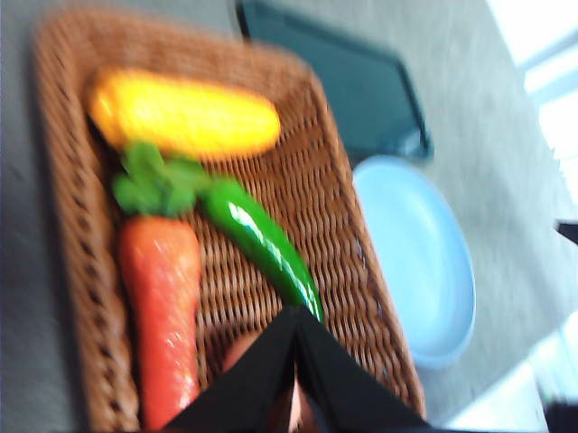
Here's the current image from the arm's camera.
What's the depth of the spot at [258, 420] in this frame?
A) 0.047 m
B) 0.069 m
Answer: B) 0.069 m
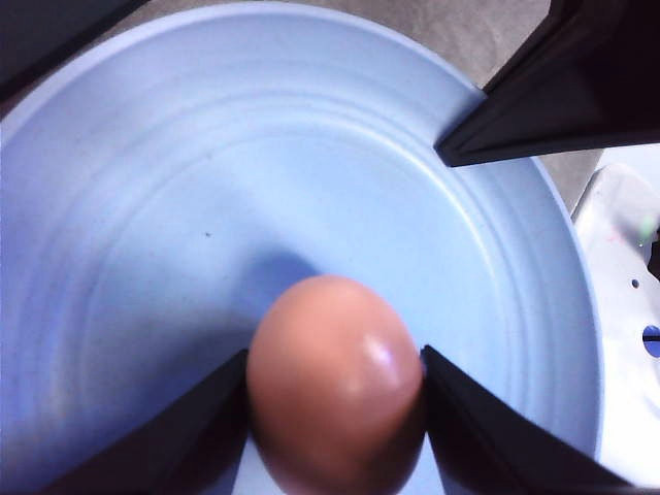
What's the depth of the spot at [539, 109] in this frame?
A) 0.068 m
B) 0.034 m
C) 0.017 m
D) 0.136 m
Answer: D) 0.136 m
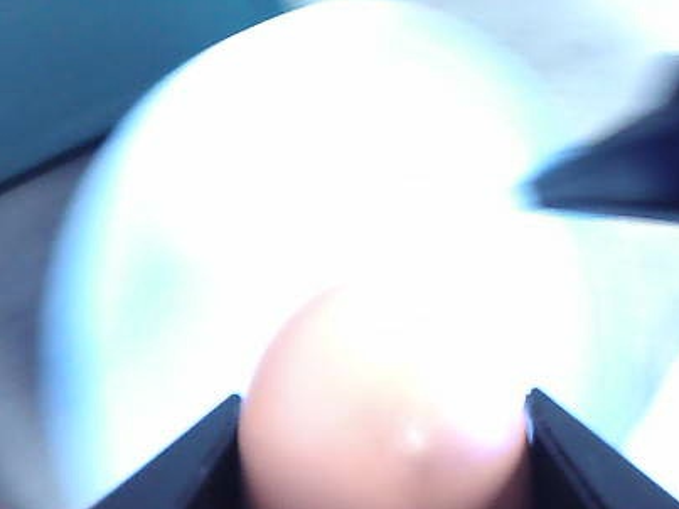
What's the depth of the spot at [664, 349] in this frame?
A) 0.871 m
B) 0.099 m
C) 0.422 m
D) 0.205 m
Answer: C) 0.422 m
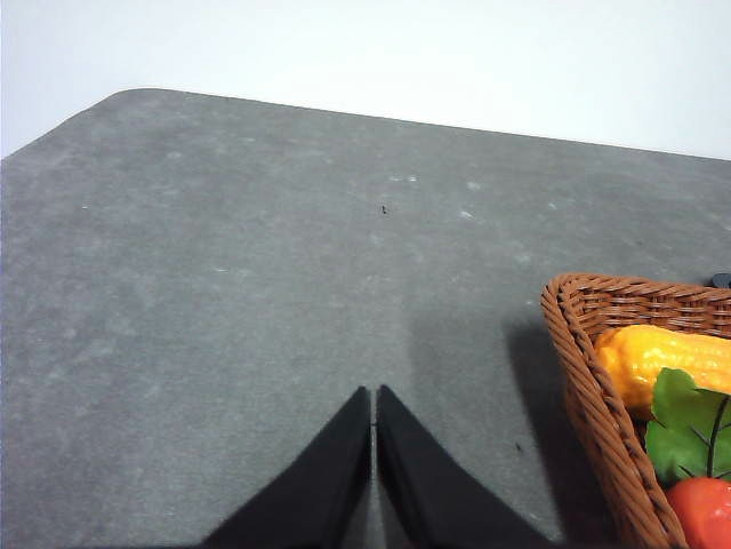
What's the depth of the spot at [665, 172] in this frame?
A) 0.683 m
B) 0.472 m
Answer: A) 0.683 m
